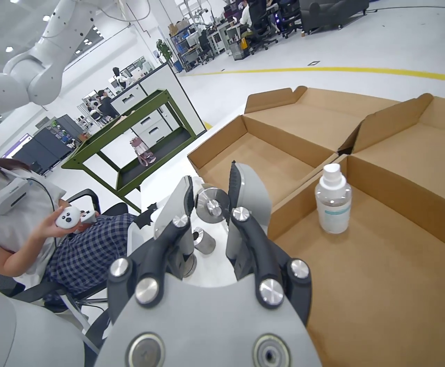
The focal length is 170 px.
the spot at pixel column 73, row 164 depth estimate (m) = 0.88
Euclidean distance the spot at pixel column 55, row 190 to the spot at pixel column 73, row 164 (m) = 0.25
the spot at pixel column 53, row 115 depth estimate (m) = 4.72
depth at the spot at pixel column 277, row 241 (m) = 0.28
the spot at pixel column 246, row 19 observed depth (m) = 3.03
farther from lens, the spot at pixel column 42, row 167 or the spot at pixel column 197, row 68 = spot at pixel column 197, row 68
